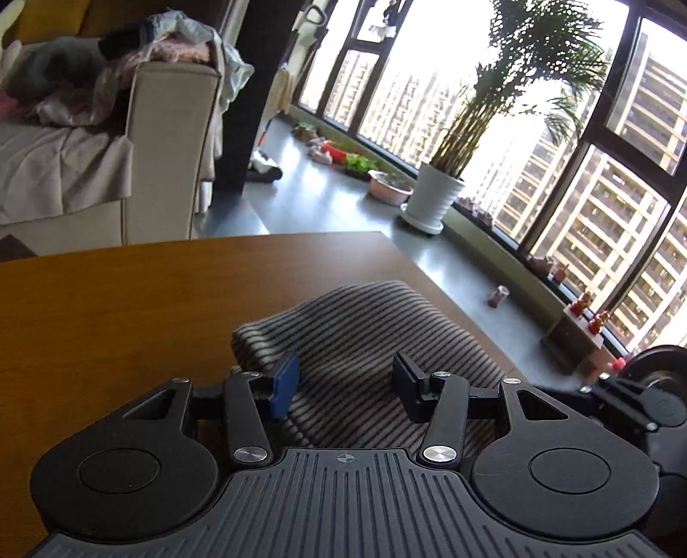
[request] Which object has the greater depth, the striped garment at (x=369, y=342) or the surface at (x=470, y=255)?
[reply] the surface at (x=470, y=255)
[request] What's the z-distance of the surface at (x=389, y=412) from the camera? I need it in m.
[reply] 0.130 meters
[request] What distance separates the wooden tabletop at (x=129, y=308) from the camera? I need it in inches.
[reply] 7.9 inches
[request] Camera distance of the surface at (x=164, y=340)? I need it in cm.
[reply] 19.6 centimeters
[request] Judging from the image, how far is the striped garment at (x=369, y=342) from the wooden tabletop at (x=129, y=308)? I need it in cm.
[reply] 17.9 centimeters
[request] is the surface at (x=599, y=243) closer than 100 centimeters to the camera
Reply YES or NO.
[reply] NO
